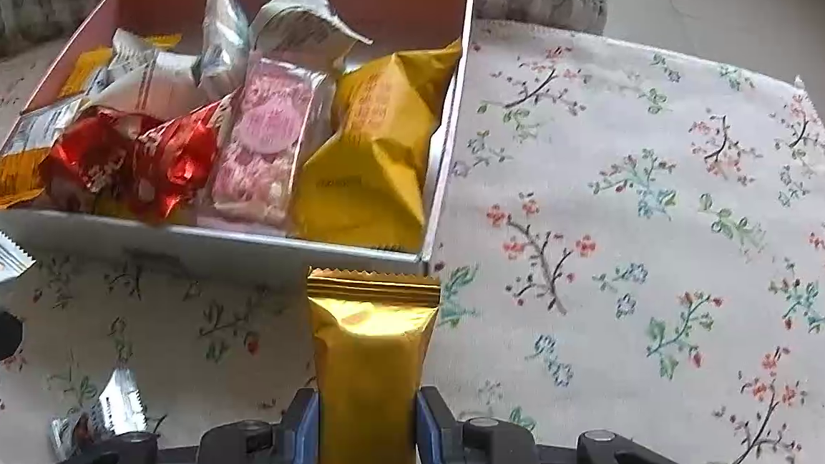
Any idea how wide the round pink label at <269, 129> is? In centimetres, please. 2.8 cm.
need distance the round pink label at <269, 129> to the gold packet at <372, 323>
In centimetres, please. 11.9 cm.
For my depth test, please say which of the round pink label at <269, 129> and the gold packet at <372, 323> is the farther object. The round pink label.
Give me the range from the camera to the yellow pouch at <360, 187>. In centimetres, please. 20.4 cm.
